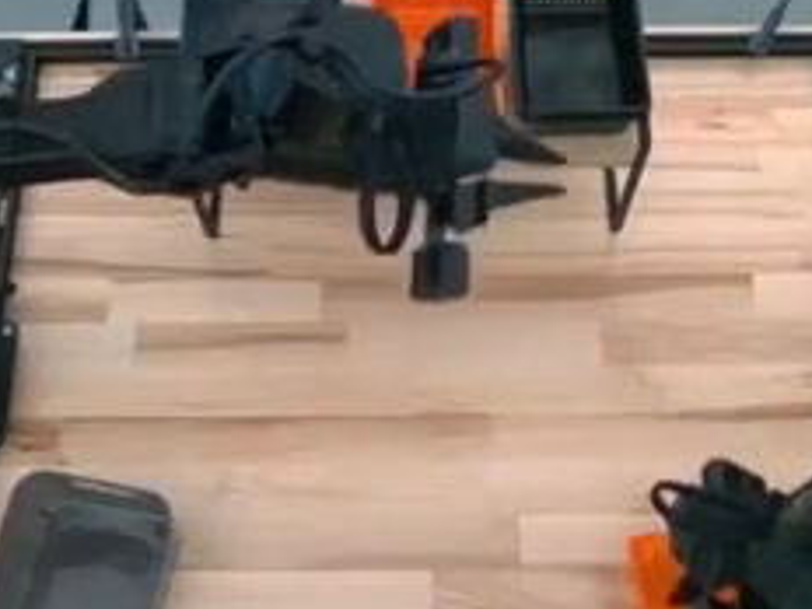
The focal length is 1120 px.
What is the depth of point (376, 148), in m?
0.67
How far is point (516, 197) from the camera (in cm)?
72.1
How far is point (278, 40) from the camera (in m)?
0.59
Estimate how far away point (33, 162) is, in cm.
64.1
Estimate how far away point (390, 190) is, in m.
0.70
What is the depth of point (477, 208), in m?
0.70
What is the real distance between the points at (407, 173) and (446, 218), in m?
0.05
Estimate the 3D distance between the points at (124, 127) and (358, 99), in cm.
13.9
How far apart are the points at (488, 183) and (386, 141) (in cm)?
7.0
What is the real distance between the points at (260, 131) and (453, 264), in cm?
14.3
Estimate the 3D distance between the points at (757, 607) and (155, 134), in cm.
52.0
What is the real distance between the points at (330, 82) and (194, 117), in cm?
9.4
